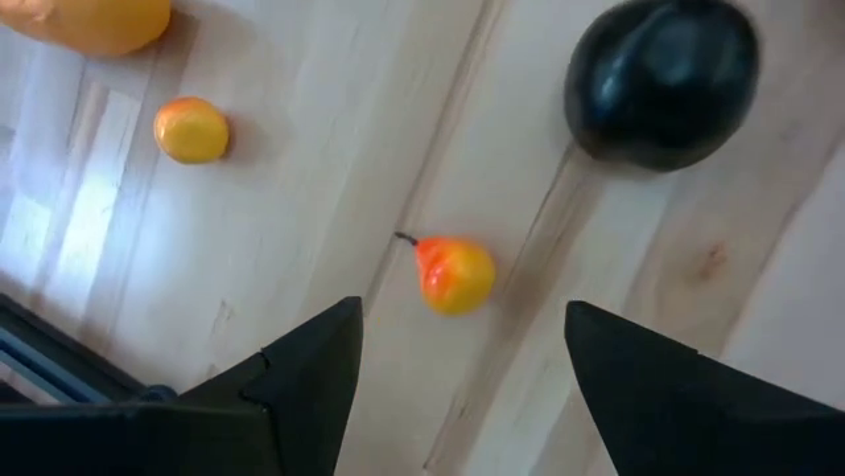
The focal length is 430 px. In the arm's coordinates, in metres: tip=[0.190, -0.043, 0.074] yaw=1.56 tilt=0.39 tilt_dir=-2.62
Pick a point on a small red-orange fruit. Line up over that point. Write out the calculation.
Small red-orange fruit: at (454, 275)
Going straight down, the gripper lands at: (484, 288)
Error right in the picture ~ -0.011 m
Error up in the picture ~ 0.006 m
Picture right, in the arm's axes = (cos(yaw), sin(yaw)) = (cos(1.56), sin(1.56)) = (0.011, 1.000)
Picture up, in the arm's axes = (-sin(yaw), cos(yaw)) = (-1.000, 0.011)
Move = error right * picture right + error up * picture up = -0.011 * (0.011, 1.000) + 0.006 * (-1.000, 0.011) = (-0.006, -0.011) m
Target = tip + move = (0.190, -0.043) + (-0.006, -0.011) = (0.184, -0.054) m
Distance to move = sqrt((-0.006)**2 + (-0.011)**2) = 0.013 m
Already lined up (within 0.02 m)? 0.013 < 0.02, so yes
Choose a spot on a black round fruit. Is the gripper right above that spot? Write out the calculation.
Black round fruit: at (663, 81)
Going straight down, the gripper lands at: (484, 288)
Error right in the picture ~ 0.054 m
Error up in the picture ~ 0.066 m
Picture right, in the arm's axes = (cos(yaw), sin(yaw)) = (cos(1.56), sin(1.56)) = (0.011, 1.000)
Picture up, in the arm's axes = (-sin(yaw), cos(yaw)) = (-1.000, 0.011)
Move = error right * picture right + error up * picture up = 0.054 * (0.011, 1.000) + 0.066 * (-1.000, 0.011) = (-0.065, 0.055) m
Target = tip + move = (0.190, -0.043) + (-0.065, 0.055) = (0.125, 0.012) m
Distance to move = sqrt((-0.065)**2 + 0.055**2) = 0.085 m
Lined up (within 0.02 m)? 0.085 >= 0.02, so no
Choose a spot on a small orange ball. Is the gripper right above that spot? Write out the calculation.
Small orange ball: at (192, 130)
Going straight down, the gripper lands at: (484, 288)
Error right in the picture ~ -0.138 m
Error up in the picture ~ 0.072 m
Picture right, in the arm's axes = (cos(yaw), sin(yaw)) = (cos(1.56), sin(1.56)) = (0.011, 1.000)
Picture up, in the arm's axes = (-sin(yaw), cos(yaw)) = (-1.000, 0.011)
Move = error right * picture right + error up * picture up = -0.138 * (0.011, 1.000) + 0.072 * (-1.000, 0.011) = (-0.074, -0.137) m
Target = tip + move = (0.190, -0.043) + (-0.074, -0.137) = (0.116, -0.180) m
Distance to move = sqrt((-0.074)**2 + (-0.137)**2) = 0.156 m
Lined up (within 0.02 m)? 0.156 >= 0.02, so no
